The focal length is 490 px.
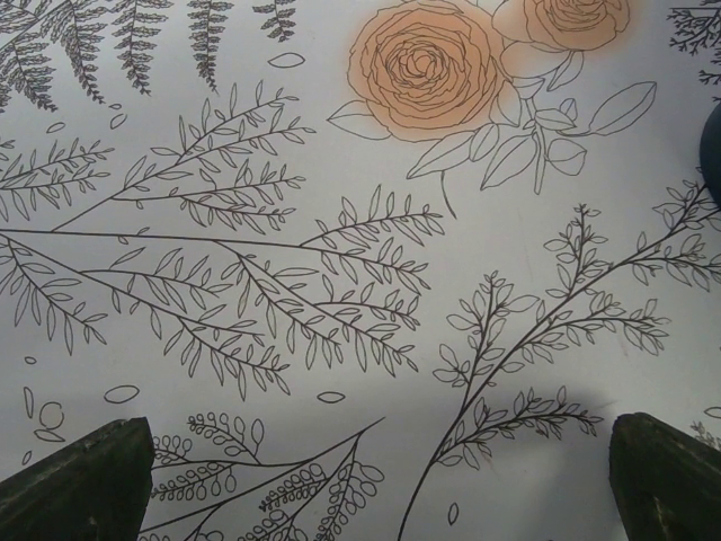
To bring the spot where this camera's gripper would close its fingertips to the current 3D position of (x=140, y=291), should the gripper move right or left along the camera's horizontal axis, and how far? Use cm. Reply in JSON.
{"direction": "left", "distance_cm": 5.5}

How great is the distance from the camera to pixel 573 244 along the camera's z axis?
10.8 centimetres

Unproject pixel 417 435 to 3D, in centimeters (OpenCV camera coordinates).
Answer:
(1.2, 3.4, 10.1)

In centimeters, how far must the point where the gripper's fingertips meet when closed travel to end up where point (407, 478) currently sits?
1.1

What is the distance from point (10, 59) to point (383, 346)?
0.420 ft

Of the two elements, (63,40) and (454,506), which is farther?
(63,40)

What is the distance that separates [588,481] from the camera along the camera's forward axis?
0.10 meters

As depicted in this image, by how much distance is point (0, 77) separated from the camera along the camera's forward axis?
132mm

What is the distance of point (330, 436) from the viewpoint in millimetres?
103

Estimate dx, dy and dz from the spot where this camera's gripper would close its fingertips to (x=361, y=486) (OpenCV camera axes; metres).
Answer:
(-0.003, 0.010, 0.005)

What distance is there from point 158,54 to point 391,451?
0.12m

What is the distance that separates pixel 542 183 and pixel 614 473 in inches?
2.47

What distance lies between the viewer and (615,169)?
0.363ft

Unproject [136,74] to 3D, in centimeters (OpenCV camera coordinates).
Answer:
(-5.9, -5.2, 12.9)

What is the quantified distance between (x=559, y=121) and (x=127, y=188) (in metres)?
0.11

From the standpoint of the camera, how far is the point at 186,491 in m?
0.10

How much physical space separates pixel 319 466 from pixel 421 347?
0.107ft

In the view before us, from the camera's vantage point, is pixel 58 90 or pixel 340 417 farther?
pixel 58 90

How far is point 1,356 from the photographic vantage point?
4.47 inches

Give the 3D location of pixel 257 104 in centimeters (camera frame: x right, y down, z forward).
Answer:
(-2.6, -4.2, 12.3)

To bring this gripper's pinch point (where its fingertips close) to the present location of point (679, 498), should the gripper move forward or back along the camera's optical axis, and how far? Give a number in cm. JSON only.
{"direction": "back", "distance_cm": 2.3}

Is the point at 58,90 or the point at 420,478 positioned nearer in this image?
the point at 420,478

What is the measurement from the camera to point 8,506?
63 mm

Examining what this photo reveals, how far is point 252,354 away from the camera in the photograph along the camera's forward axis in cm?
10.9
